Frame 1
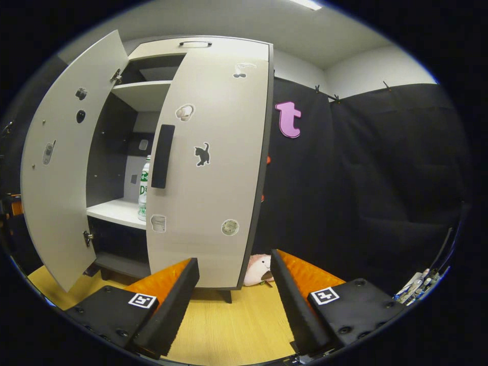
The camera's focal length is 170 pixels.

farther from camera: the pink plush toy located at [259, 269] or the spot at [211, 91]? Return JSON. {"answer": "pink plush toy located at [259, 269]"}
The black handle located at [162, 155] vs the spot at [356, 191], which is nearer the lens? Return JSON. {"answer": "black handle located at [162, 155]"}
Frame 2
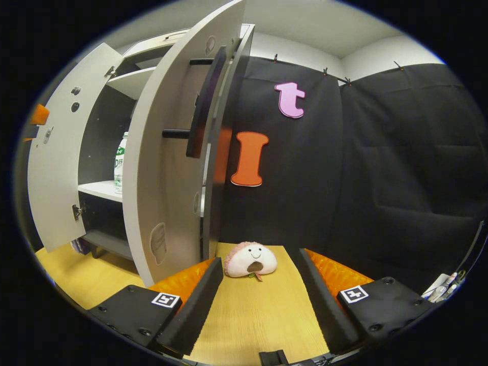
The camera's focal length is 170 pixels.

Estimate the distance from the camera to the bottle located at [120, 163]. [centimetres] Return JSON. {"answer_cm": 37.6}
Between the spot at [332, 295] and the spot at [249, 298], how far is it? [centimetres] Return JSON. {"answer_cm": 53.9}
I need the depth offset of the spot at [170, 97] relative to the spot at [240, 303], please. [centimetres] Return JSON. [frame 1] {"answer_cm": -13.7}
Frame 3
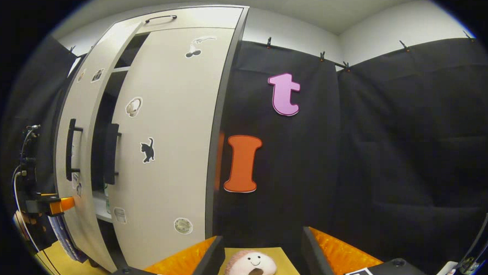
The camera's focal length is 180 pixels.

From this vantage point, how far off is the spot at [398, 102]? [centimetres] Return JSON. {"answer_cm": 63.0}
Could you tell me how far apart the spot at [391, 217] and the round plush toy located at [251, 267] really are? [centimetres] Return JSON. {"answer_cm": 72.5}
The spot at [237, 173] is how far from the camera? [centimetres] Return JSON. {"answer_cm": 80.4}
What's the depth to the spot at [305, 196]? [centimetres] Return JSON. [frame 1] {"answer_cm": 97.2}
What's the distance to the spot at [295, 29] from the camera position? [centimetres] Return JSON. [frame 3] {"answer_cm": 126.2}
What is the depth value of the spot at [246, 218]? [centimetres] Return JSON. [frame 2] {"answer_cm": 85.1}
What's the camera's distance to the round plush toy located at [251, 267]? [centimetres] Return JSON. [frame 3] {"answer_cm": 49.5}
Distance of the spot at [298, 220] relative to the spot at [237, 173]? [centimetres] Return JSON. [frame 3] {"answer_cm": 46.8}
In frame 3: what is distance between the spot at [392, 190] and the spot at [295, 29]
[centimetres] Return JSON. {"answer_cm": 159.6}
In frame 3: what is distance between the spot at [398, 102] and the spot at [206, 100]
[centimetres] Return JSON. {"answer_cm": 91.6}
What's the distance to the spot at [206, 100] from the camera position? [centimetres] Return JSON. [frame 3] {"answer_cm": 38.6}
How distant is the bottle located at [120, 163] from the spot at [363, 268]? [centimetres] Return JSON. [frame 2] {"answer_cm": 124.2}
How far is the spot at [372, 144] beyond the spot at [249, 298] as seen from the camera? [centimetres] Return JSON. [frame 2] {"answer_cm": 24.3}
